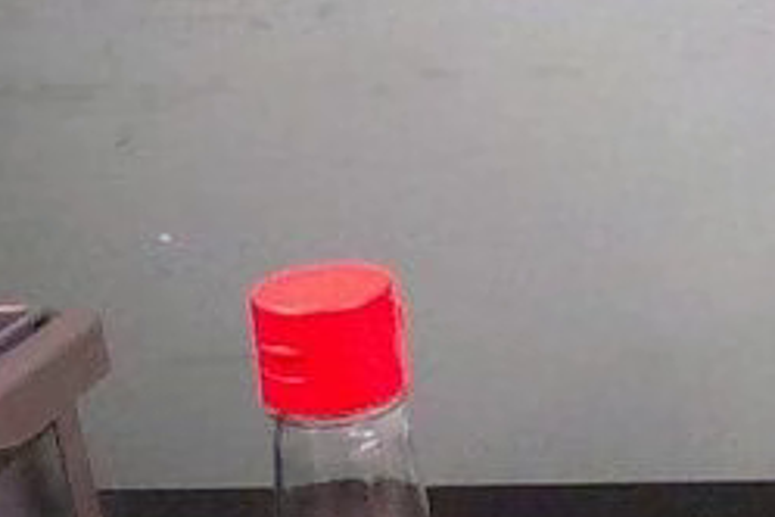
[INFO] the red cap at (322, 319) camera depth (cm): 23.5
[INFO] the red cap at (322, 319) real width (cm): 3.0
